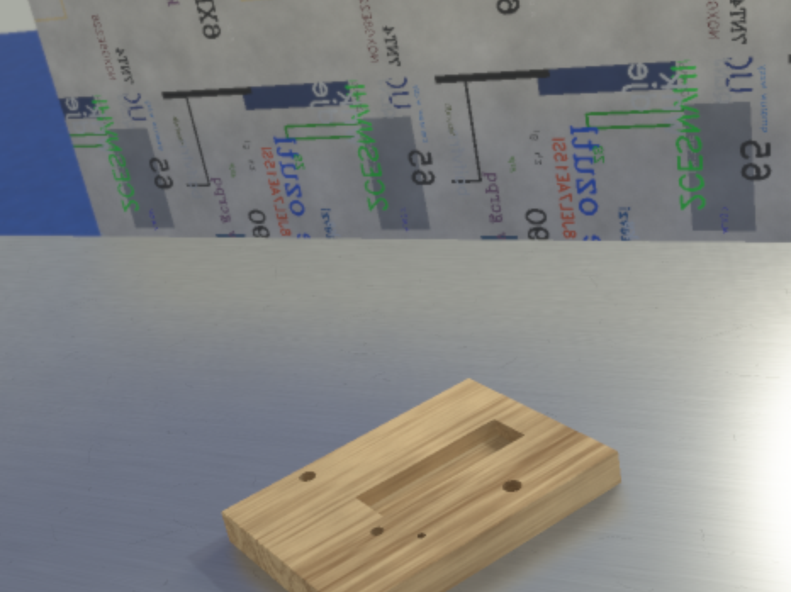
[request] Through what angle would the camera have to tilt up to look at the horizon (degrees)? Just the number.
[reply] 26
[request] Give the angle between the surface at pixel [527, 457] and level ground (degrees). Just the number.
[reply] 0
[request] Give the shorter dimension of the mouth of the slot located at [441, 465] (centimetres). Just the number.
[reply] 2.6
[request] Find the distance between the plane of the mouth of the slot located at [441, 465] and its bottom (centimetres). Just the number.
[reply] 1.0
